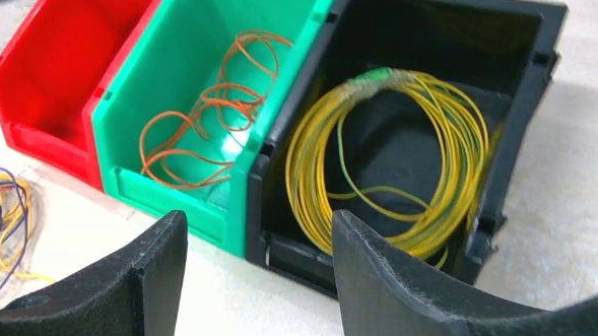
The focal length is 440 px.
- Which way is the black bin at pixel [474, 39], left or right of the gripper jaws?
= right
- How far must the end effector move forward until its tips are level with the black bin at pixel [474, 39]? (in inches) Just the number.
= 5.6
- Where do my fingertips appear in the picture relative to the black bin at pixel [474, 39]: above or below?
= below
